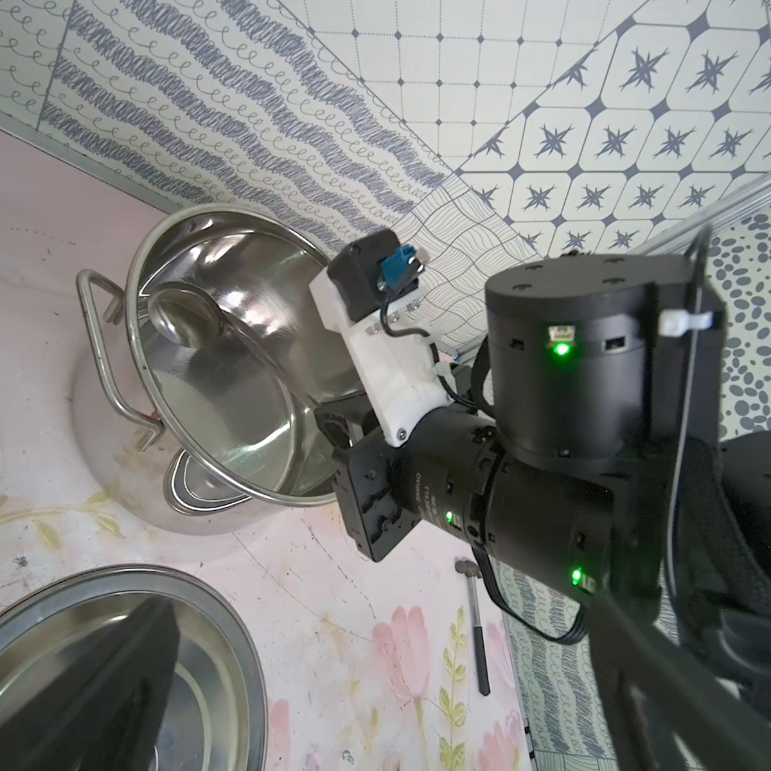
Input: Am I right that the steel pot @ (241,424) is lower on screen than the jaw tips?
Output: No.
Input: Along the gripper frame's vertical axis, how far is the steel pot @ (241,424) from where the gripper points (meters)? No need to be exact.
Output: The gripper's vertical error to the steel pot @ (241,424), expressed in its own frame, is 0.19 m down.
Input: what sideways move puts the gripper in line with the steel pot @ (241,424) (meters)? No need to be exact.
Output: Seen from the wrist camera, the steel pot @ (241,424) is offset from the fingertips by 0.16 m left.
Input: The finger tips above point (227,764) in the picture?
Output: Yes.
